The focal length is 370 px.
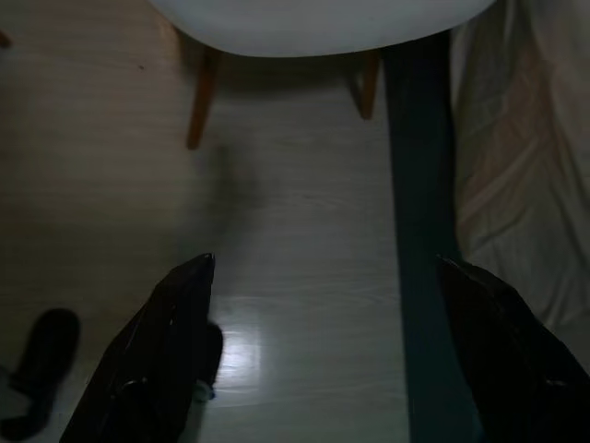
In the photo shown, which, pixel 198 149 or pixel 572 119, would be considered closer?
pixel 572 119

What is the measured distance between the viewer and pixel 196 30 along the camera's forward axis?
31.8 centimetres

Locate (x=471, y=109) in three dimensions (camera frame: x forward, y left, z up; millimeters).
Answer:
(521, -245, 152)

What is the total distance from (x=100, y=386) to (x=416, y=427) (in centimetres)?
74.9

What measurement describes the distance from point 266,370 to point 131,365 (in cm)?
63.0

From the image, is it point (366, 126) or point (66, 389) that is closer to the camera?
point (66, 389)

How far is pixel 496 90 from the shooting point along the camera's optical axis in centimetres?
47.7

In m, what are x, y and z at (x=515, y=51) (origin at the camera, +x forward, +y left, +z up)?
(0.450, -0.266, 0.202)

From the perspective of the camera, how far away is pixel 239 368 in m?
0.643

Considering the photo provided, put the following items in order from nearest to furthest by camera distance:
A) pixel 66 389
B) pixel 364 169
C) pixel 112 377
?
1. pixel 112 377
2. pixel 66 389
3. pixel 364 169

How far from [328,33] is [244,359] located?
529 millimetres

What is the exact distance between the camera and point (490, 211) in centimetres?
47.8

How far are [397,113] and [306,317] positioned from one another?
439mm

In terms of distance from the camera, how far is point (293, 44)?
0.340 m

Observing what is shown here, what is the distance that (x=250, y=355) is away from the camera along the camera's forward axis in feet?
2.129

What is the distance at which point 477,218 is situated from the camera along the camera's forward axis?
49.9 cm

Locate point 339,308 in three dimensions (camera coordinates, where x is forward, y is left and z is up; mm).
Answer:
(689, -79, -168)

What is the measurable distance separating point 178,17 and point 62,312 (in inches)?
20.59

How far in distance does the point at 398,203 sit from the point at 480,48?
12.39 inches

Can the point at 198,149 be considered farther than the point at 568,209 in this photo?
Yes

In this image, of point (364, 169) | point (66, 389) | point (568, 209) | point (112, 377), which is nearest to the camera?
point (112, 377)

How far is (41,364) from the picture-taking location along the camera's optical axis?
0.573 m

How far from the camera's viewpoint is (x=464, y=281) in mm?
94
